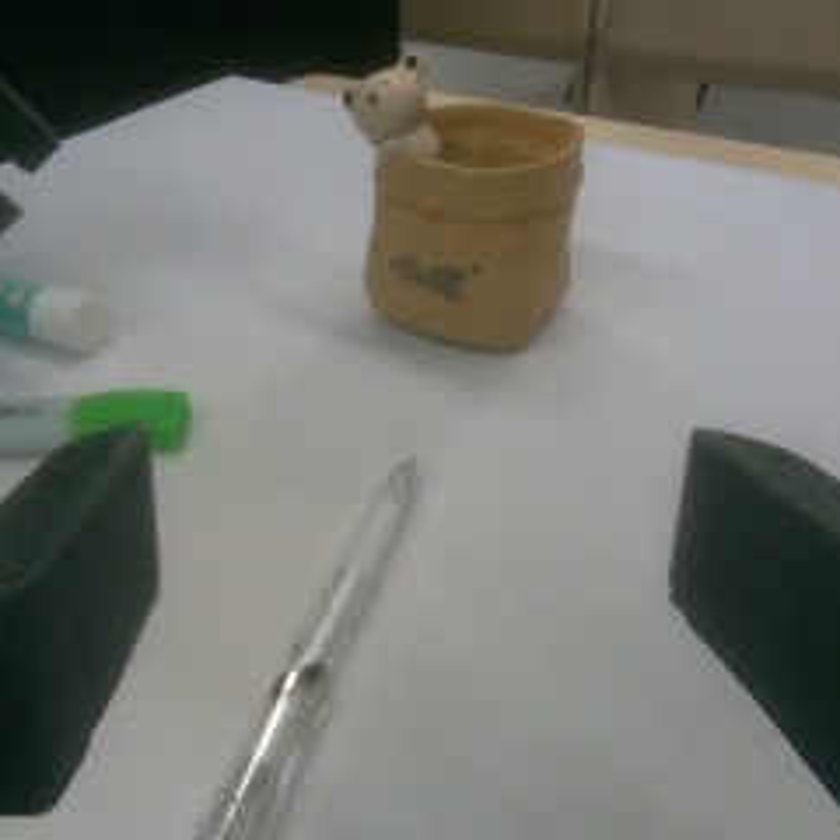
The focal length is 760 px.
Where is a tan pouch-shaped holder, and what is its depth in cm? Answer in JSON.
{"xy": [477, 229], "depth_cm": 27.5}
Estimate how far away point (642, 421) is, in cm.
26.9
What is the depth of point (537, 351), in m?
0.31
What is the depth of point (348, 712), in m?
0.19
